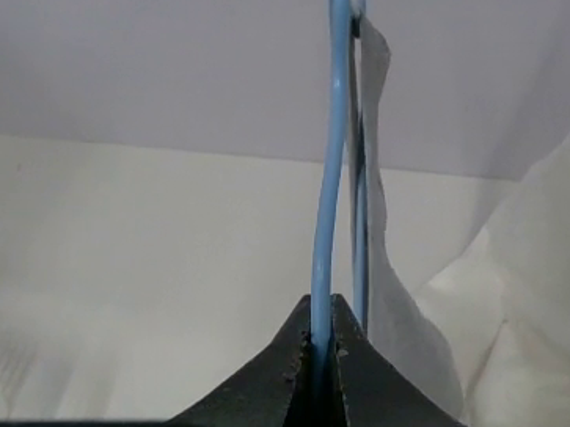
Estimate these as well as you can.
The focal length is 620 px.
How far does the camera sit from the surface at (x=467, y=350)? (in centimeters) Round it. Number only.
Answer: 53
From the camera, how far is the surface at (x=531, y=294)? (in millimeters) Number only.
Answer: 510
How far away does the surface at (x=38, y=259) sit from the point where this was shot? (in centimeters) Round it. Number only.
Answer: 72
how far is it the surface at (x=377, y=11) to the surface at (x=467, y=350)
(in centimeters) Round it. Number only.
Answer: 31
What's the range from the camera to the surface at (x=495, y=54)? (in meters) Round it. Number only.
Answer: 0.55
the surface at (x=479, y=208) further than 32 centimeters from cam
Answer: Yes
